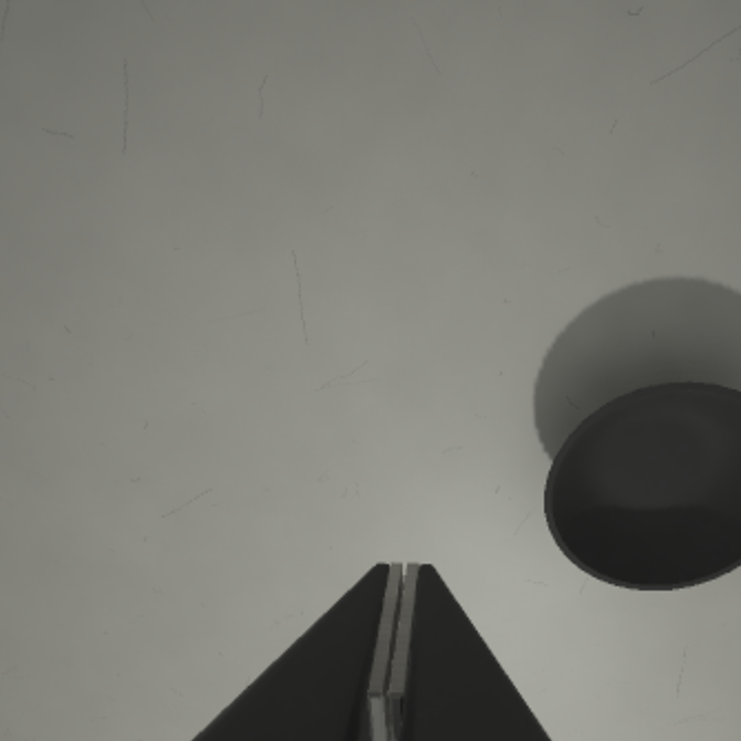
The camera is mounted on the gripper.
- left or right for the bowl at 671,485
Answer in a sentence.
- Relative to my fingers, the bowl is on my right.
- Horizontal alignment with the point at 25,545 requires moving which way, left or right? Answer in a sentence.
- Relative to the gripper, the point at 25,545 is on the left.
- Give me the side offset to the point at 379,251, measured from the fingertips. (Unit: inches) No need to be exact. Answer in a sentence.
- I need to move sideways to line up with the point at 379,251, and the move is 1 inch to the left.
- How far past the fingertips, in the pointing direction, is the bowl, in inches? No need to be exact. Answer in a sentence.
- The axial distance from the jaws to the bowl is 6 inches.
